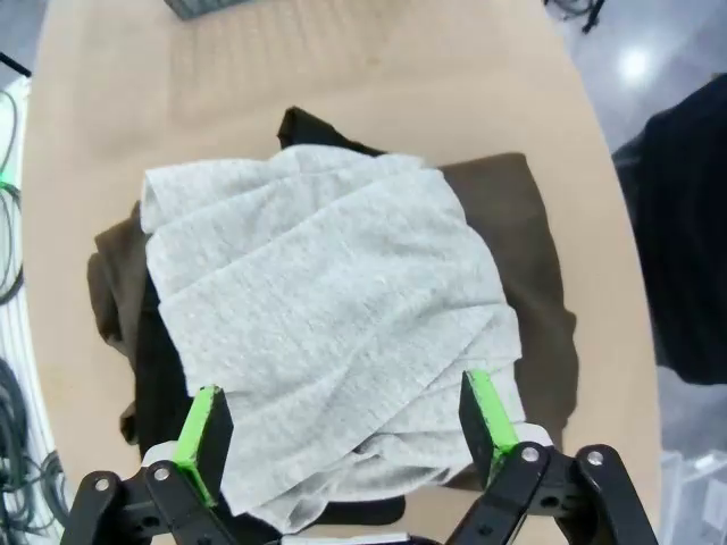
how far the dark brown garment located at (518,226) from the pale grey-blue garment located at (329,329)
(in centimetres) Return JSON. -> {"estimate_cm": 15.1}
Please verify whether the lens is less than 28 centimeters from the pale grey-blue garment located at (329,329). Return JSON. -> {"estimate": true}
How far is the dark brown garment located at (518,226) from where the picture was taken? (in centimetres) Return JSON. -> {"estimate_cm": 26.1}
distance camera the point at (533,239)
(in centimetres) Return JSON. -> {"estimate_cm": 26.0}
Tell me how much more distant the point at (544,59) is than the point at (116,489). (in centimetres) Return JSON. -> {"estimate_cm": 24.4}
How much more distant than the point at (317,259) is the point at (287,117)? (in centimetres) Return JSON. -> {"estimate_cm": 5.5}
